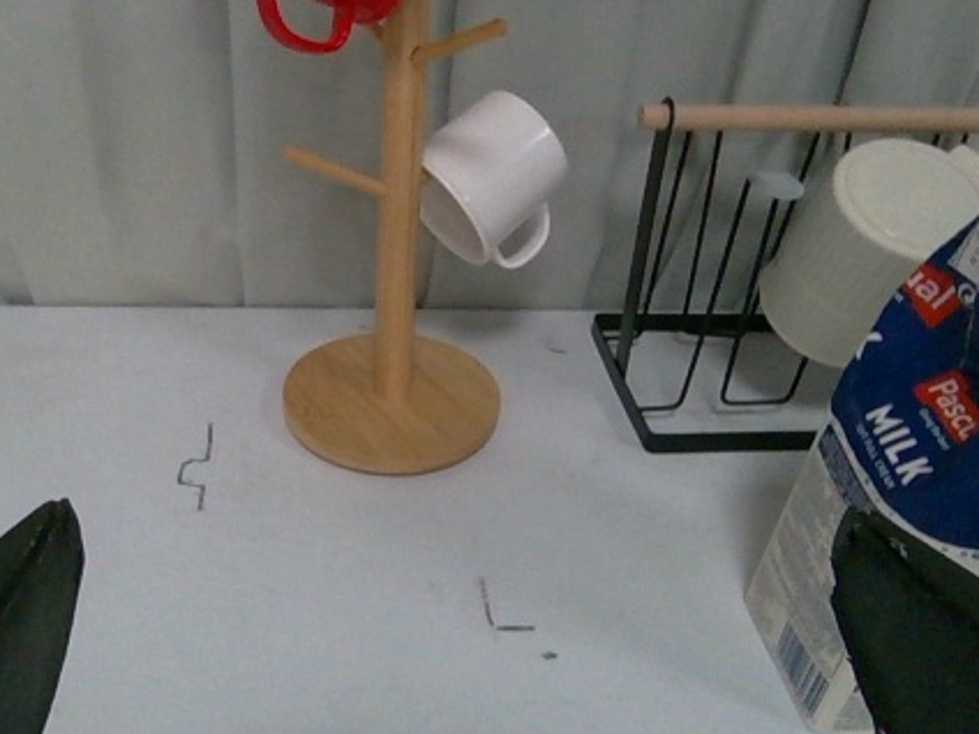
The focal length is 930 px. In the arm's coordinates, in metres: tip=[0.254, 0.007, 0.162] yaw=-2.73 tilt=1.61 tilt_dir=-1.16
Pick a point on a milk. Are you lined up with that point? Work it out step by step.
Milk: at (957, 488)
Where the gripper would land, going straight down: below the picture
Offset right in the picture ≈ 0.185 m
Offset up in the picture ≈ 0.149 m
Picture right, in the arm's axes = (cos(yaw), sin(yaw)) = (cos(-2.73), sin(-2.73)) = (-0.916, -0.400)
Picture up, in the arm's axes = (-sin(yaw), cos(yaw)) = (0.400, -0.916)
Move = offset right × picture right + offset up × picture up = 0.185 × (-0.916, -0.400) + 0.149 × (0.400, -0.916) = (-0.110, -0.210) m
Goal = tip + move = (0.254, 0.007) + (-0.110, -0.210) = (0.144, -0.203) m
Length of the move = √((-0.110)² + (-0.210)²) = 0.237 m
Lined up (within 0.02 m)? 0.237 ≥ 0.02, so no
